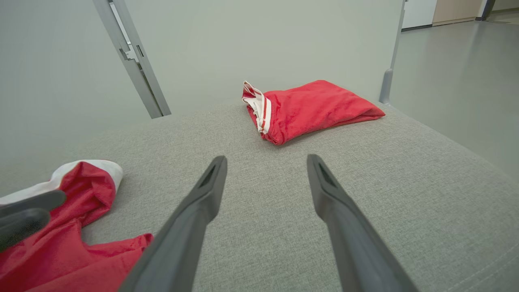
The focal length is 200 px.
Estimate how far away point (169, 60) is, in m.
0.673
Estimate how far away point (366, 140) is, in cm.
28.8
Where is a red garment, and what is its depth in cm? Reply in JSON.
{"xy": [294, 112], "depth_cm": 31.2}
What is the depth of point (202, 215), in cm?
7.7
